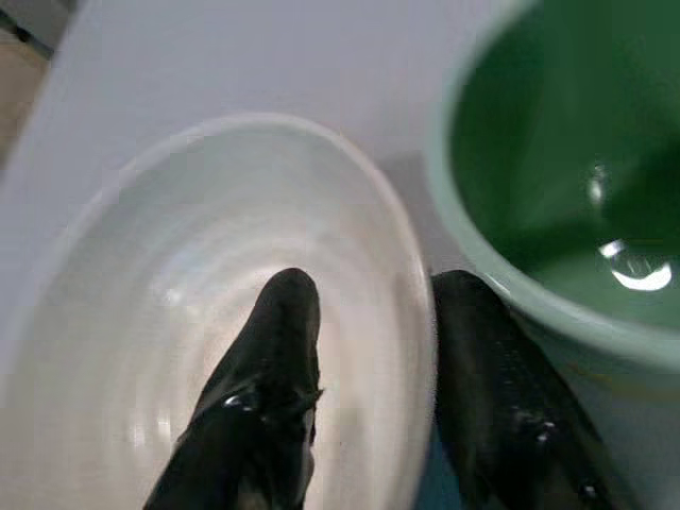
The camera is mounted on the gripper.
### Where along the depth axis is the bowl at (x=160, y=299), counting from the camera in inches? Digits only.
6.7

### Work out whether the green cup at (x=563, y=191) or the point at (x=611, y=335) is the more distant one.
green cup at (x=563, y=191)

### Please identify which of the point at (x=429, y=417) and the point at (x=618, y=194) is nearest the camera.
point at (x=429, y=417)

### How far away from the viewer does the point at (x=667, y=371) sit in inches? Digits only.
2.4

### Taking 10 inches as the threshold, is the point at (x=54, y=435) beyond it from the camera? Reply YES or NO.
NO.

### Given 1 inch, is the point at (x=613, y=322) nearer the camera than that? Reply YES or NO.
NO.

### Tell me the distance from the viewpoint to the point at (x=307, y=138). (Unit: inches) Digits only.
4.9

